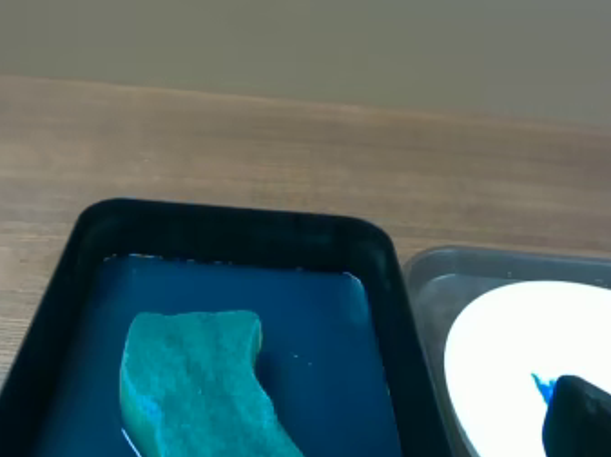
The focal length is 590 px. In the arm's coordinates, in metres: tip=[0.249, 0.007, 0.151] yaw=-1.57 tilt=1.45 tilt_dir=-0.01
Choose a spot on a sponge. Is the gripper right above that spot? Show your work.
Sponge: at (216, 416)
Where the gripper would land: below the picture
Gap right in the picture ≈ -0.003 m
Gap up in the picture ≈ 0.097 m
Picture right, in the arm's axes = (cos(yaw), sin(yaw)) = (cos(-1.57), sin(-1.57)) = (0.001, -1.000)
Picture up, in the arm's axes = (-sin(yaw), cos(yaw)) = (1.000, 0.001)
Move = gap right * picture right + gap up * picture up = -0.003 * (0.001, -1.000) + 0.097 * (1.000, 0.001) = (0.097, 0.003) m
Target = tip + move = (0.249, 0.007) + (0.097, 0.003) = (0.346, 0.010) m
Length of the move = sqrt(0.097^2 + 0.003^2) = 0.097 m
Lined up (within 0.02 m)? 0.097 >= 0.02, so no
